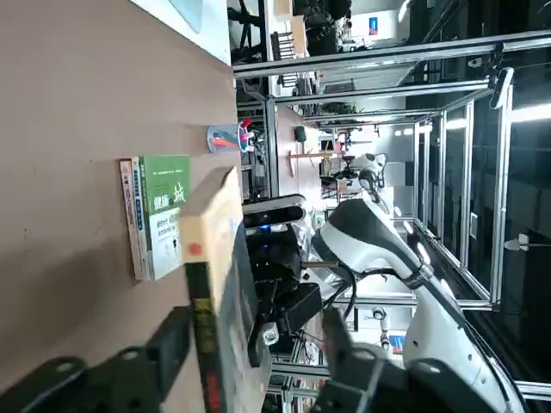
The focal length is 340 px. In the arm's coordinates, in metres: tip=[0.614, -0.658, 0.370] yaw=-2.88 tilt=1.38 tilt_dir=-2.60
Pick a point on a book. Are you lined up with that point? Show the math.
Book: pixel (225, 285)
Where the gripper would land if lowered vertically: (235, 318)
Error right in the image ≈ -0.018 m
Error up in the image ≈ 0.017 m
Image right, in the arm's axes = (cos(yaw), sin(yaw)) = (cos(-2.88), sin(-2.88)) = (-0.966, -0.259)
Image up, in the arm's axes = (-sin(yaw), cos(yaw)) = (0.259, -0.966)
Move = error right × image right + error up × image up = -0.018 × (-0.966, -0.259) + 0.017 × (0.259, -0.966) = (0.022, -0.012) m
Goal = tip + move = (0.614, -0.658) + (0.022, -0.012) = (0.636, -0.670) m
Length of the move = √(0.022² + (-0.012)²) = 0.025 m
Lined up (within 0.02 m)? 0.025 ≥ 0.02, so no
